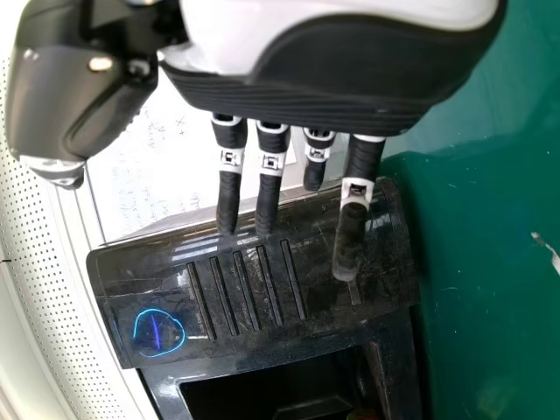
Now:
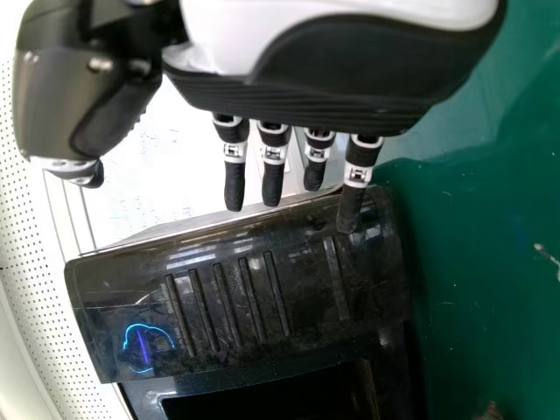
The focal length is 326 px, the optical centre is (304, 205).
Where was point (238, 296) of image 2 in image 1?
[256, 282]
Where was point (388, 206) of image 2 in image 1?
[396, 197]
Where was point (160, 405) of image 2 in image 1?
[178, 389]
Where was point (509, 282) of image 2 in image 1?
[510, 267]
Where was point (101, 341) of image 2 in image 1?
[124, 328]
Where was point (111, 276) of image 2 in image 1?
[134, 265]
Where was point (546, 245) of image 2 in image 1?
[542, 234]
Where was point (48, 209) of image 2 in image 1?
[57, 201]
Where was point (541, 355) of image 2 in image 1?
[539, 334]
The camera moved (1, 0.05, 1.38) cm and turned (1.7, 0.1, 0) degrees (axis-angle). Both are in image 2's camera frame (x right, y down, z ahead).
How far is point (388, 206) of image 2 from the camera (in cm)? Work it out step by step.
In image 1: (396, 197)
Lens distortion: small
With the camera's turn undone = (396, 197) rotated by (-1.7, -0.1, 0) degrees = (395, 207)
Shift in x = 395 − 388 = 7 px, too small to triangulate
Estimated depth ≈ 22.4 cm
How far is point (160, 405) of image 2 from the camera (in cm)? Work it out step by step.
In image 1: (178, 389)
Lens distortion: too large to triangulate
Estimated depth ≈ 22.8 cm
